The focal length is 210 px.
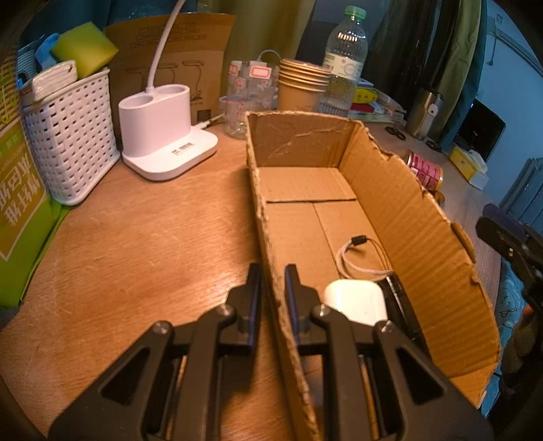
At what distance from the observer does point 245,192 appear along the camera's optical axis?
19.6 cm

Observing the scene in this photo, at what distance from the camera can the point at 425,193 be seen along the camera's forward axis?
0.411ft

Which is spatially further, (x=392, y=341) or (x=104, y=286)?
(x=104, y=286)

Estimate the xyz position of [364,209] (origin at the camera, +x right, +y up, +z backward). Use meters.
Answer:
(0.097, 0.010, -0.197)

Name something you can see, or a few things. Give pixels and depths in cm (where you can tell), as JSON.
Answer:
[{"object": "water bottle", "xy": [345, 60]}, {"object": "grey lanyard", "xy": [359, 240], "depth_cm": 16.3}, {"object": "white earbud case", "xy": [356, 298], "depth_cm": 11.5}, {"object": "open cardboard box", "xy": [407, 211], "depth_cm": 14.3}, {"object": "white basket", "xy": [71, 142]}]

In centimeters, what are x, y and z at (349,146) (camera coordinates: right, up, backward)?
(9.0, 8.3, -21.2)

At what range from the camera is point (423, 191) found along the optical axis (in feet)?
0.41

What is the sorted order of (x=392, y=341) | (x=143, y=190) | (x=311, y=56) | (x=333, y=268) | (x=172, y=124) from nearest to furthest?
(x=392, y=341) → (x=333, y=268) → (x=143, y=190) → (x=172, y=124) → (x=311, y=56)

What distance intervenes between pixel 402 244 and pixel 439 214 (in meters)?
0.04

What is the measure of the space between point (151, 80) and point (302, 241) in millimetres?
232

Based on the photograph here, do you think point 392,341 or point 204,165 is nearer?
point 392,341

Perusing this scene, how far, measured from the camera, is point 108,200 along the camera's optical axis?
0.521 ft

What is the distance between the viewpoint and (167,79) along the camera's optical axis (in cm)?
19.9

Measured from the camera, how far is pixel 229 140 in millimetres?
259

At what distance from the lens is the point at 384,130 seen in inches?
16.50

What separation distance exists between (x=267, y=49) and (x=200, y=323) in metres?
0.45

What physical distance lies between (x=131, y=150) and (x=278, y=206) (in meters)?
0.17

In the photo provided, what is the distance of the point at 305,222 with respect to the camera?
0.18 meters
